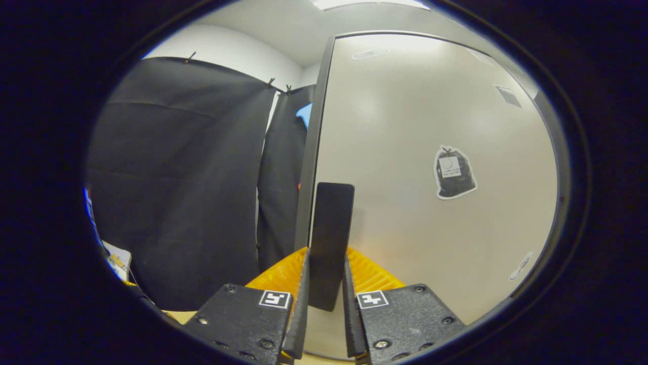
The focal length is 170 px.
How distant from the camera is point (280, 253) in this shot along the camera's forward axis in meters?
0.825

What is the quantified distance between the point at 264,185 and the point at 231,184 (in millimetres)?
185

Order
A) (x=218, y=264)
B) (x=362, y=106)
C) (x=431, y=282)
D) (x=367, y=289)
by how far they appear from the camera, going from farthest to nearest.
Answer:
(x=218, y=264), (x=362, y=106), (x=431, y=282), (x=367, y=289)

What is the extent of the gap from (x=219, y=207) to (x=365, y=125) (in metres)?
0.811

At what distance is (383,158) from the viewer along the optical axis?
0.471ft

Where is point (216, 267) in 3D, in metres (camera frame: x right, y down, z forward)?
(-0.603, 0.513, 0.644)

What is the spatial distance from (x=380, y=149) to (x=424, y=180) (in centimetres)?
5.4

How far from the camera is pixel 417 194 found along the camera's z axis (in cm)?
12.8

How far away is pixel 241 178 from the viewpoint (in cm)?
78.6

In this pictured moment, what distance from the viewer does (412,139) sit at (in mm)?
132

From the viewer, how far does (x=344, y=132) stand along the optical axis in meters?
0.163

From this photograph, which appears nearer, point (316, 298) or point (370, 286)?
point (370, 286)

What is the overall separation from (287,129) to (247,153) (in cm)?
26.9

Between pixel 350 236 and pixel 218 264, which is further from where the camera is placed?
pixel 218 264

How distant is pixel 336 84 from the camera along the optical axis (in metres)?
0.173

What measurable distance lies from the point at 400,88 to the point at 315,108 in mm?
107

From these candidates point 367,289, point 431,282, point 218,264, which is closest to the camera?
point 367,289

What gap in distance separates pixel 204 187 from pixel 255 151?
0.363 metres

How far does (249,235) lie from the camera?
83.9 centimetres

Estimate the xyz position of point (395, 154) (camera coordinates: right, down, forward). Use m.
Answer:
(0.065, -0.034, 0.139)

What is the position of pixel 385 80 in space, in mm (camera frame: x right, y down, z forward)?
(70, -142, 145)

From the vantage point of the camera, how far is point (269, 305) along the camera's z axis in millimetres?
55

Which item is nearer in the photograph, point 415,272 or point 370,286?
point 370,286
